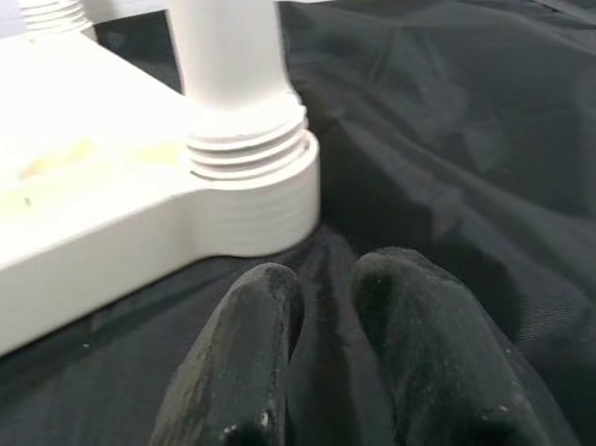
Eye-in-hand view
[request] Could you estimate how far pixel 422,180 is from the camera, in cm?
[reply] 20.2 cm
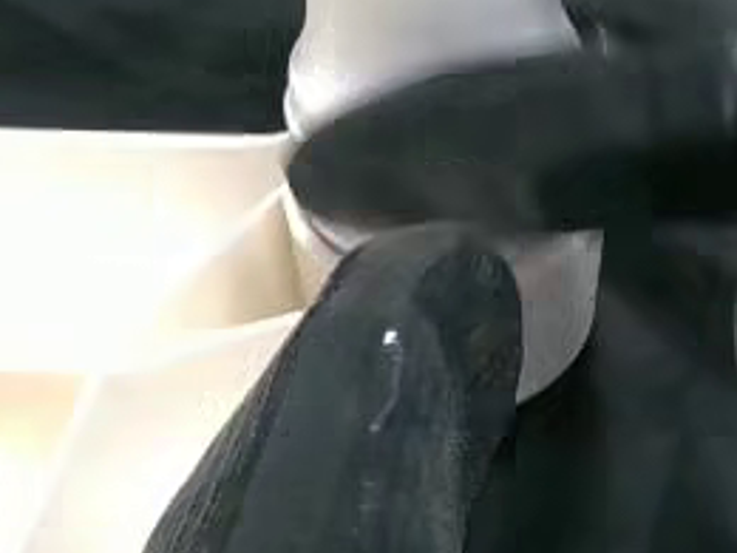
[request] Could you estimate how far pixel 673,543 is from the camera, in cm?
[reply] 18.5 cm
